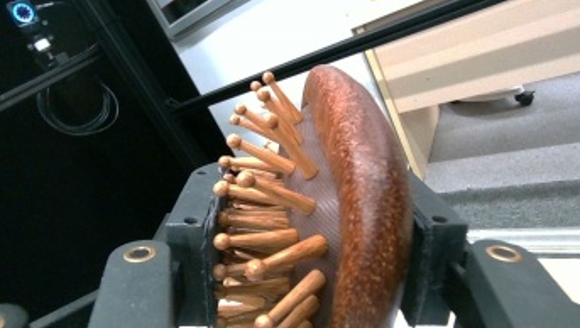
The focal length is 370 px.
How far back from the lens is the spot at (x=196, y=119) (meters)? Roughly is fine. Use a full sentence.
From where the picture was taken, the spot at (x=196, y=119) is about 1.4 meters away.
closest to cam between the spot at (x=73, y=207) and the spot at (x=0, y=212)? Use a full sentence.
Of the two, the spot at (x=73, y=207) and the spot at (x=0, y=212), the one nearest the camera is the spot at (x=0, y=212).
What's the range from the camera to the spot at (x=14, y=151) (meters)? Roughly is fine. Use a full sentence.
The distance between the lens and the spot at (x=14, y=151) is 1.1 meters.
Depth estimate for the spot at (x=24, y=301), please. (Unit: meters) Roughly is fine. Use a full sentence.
In camera coordinates, the spot at (x=24, y=301) has a depth of 1.1 meters.
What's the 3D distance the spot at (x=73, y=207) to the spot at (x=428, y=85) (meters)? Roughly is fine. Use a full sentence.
The Euclidean distance from the spot at (x=73, y=207) to the spot at (x=428, y=85) measures 1.3 meters.
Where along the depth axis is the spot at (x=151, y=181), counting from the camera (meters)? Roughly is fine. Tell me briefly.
The spot at (x=151, y=181) is at a depth of 1.5 meters.
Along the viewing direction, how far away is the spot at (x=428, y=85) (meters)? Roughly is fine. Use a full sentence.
In this image, the depth of the spot at (x=428, y=85) is roughly 1.3 meters.
